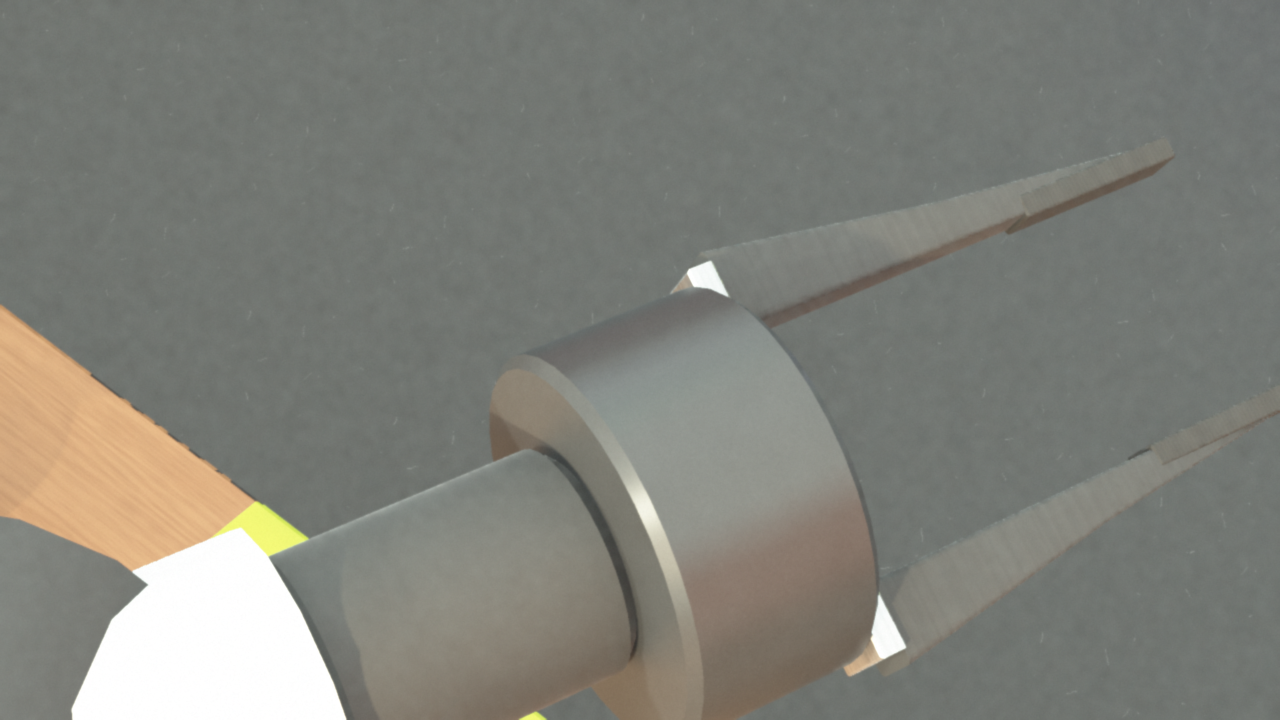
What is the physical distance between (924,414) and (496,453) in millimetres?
1246

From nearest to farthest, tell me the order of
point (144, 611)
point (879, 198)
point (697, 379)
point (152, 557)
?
point (144, 611)
point (697, 379)
point (152, 557)
point (879, 198)

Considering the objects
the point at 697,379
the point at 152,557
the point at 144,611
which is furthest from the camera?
the point at 152,557

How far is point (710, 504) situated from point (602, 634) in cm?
3.4

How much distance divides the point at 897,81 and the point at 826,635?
1.54m

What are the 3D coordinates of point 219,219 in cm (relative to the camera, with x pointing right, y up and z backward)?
(-33.3, 11.1, -179.8)

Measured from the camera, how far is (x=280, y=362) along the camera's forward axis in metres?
1.70

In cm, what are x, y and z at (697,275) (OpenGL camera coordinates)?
(1.2, 1.7, -45.5)

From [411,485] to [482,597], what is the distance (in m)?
1.23

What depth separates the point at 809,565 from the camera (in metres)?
0.41

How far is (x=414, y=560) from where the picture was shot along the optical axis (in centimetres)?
40.9

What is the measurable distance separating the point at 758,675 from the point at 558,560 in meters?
0.04

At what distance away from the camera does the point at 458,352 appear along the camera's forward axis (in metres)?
1.71

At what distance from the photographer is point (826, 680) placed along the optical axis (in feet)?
5.03

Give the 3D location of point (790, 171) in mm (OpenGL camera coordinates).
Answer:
(123, 154, -1852)

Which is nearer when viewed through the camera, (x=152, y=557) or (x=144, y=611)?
(x=144, y=611)

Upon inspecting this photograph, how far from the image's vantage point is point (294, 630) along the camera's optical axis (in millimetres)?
390

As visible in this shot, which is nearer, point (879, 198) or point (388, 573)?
point (388, 573)

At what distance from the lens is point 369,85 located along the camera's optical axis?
190.5 cm

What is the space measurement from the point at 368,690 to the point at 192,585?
3.6 cm

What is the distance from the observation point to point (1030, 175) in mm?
1857

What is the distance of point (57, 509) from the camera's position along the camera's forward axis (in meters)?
0.69
